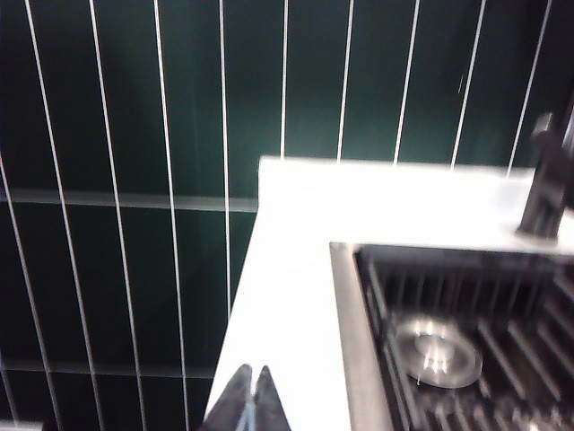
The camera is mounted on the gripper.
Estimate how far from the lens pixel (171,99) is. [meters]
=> roughly 0.525 m
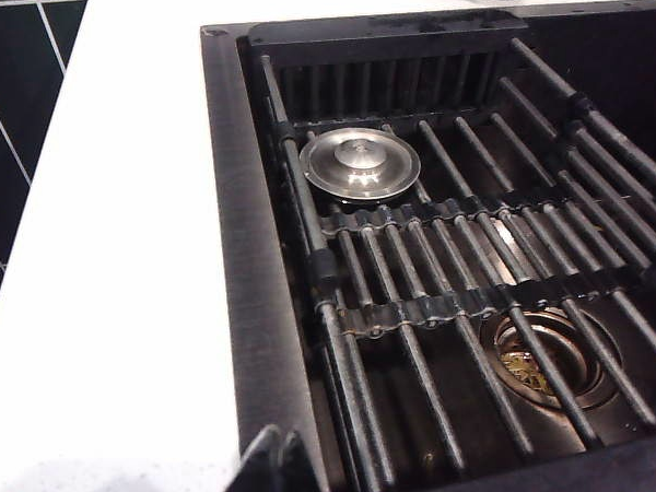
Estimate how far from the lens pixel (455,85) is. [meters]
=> roughly 0.402 m
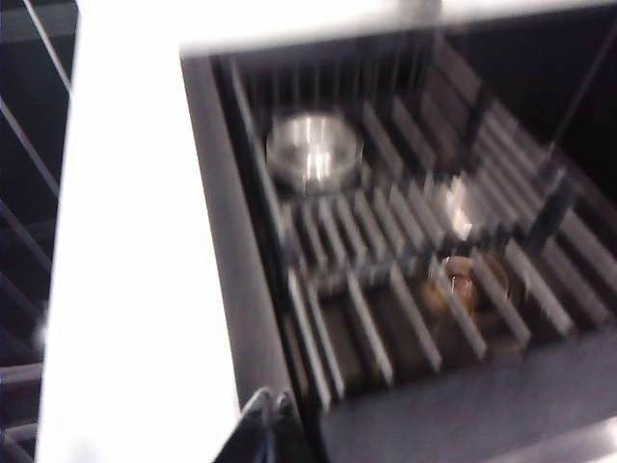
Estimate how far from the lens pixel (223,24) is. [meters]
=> roughly 0.423 m
